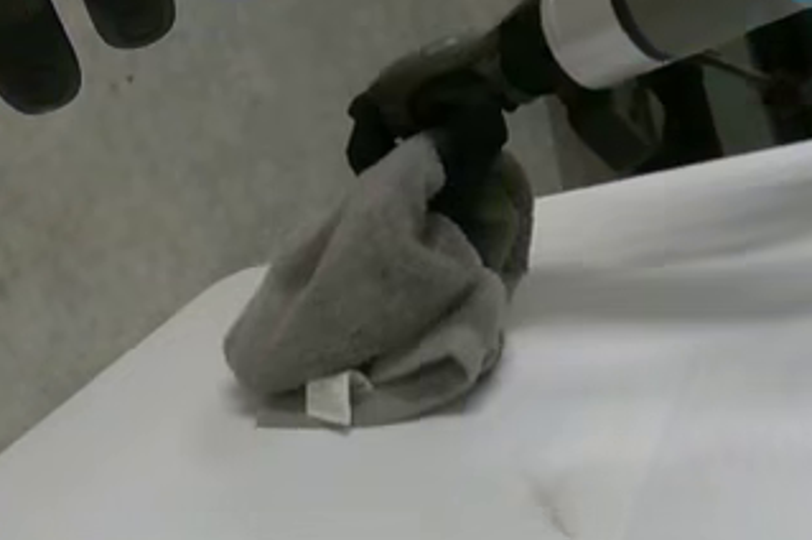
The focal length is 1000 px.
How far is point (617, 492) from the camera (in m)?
0.411
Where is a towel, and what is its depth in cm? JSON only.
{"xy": [372, 322], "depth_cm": 54.0}
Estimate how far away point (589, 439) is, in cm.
45.6
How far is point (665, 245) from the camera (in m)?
0.626
